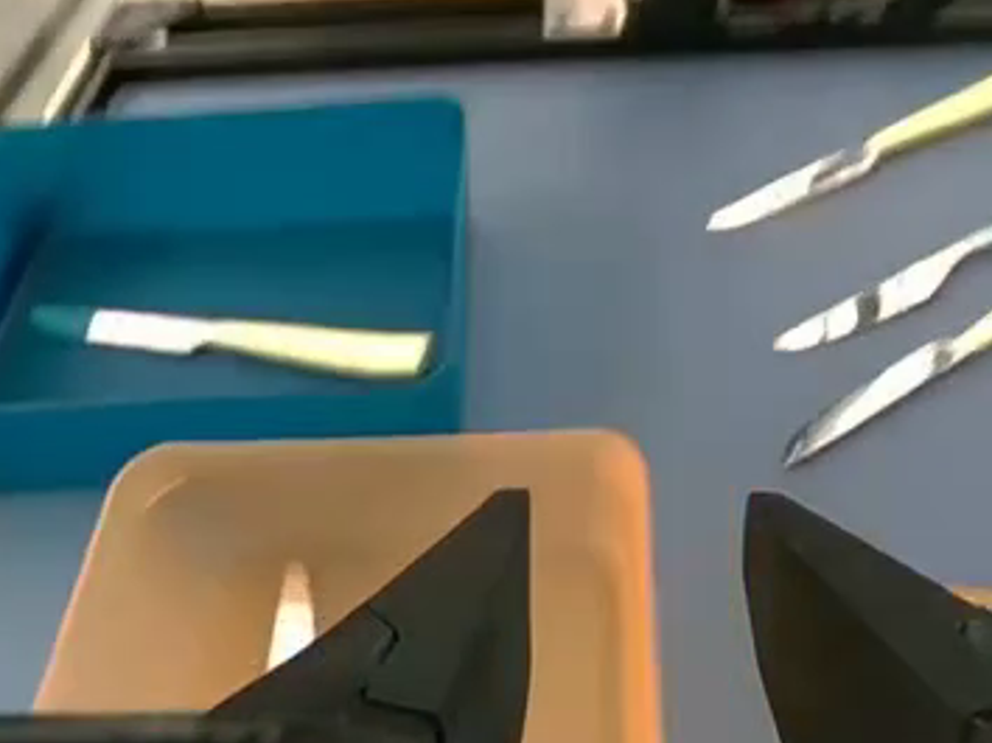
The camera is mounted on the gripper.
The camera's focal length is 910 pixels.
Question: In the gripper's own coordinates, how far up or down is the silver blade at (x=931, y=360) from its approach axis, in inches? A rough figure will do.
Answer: Shift 3 in down.

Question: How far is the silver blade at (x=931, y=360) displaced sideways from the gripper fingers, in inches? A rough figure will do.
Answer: It comes to 6 in right.

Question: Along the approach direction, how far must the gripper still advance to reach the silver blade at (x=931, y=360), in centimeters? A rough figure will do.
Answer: Approx. 29 cm.

